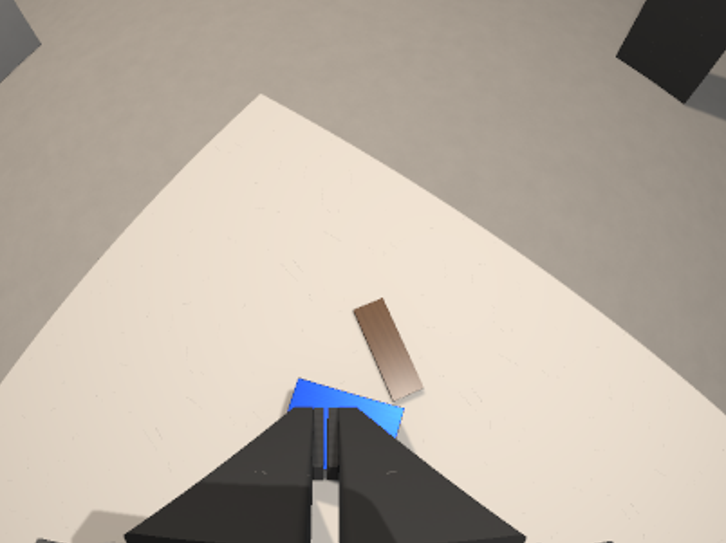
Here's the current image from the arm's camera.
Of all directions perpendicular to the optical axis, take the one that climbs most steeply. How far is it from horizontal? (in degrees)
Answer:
21
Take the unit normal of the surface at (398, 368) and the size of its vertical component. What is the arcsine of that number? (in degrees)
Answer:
90
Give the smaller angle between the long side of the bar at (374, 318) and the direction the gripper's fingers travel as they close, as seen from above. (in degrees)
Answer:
68
